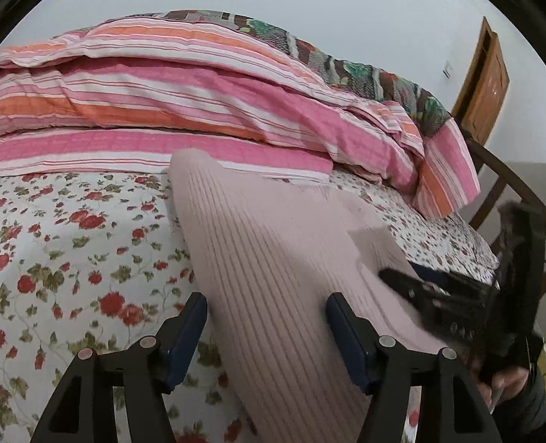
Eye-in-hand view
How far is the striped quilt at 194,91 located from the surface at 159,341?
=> around 33.6 cm
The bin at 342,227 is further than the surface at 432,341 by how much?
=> I don't see any bin in this image.
